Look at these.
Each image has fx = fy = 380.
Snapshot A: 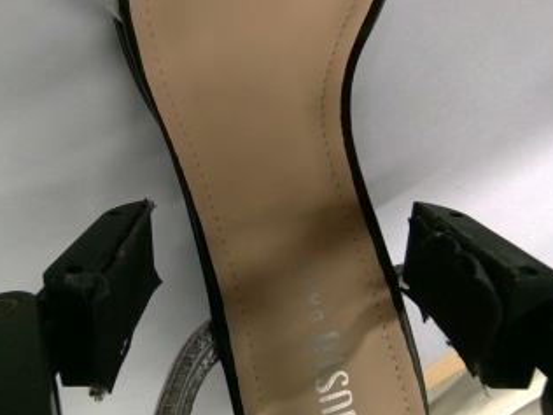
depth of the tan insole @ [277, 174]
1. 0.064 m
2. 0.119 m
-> 2. 0.119 m
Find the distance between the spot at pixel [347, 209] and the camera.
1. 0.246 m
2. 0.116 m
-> 2. 0.116 m
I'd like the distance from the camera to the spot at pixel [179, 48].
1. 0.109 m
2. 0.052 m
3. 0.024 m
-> 1. 0.109 m
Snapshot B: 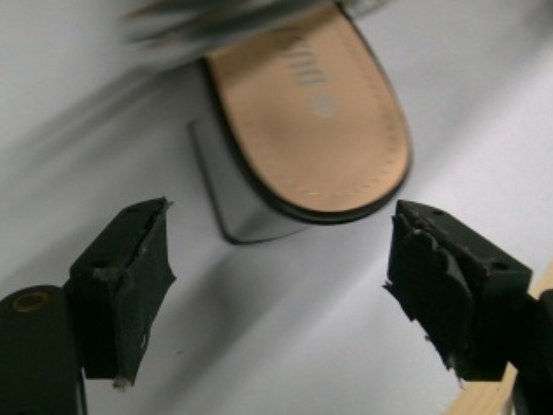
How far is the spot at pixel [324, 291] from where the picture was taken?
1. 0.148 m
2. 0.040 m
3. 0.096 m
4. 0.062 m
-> 1. 0.148 m
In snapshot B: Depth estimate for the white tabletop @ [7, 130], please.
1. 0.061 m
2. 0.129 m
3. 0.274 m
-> 2. 0.129 m
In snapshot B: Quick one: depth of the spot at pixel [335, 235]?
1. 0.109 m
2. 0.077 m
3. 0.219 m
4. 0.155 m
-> 4. 0.155 m
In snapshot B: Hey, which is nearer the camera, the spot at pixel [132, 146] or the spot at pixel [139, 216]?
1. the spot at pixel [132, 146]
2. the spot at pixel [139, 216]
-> 2. the spot at pixel [139, 216]
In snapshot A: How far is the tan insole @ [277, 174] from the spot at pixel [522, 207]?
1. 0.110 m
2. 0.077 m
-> 1. 0.110 m
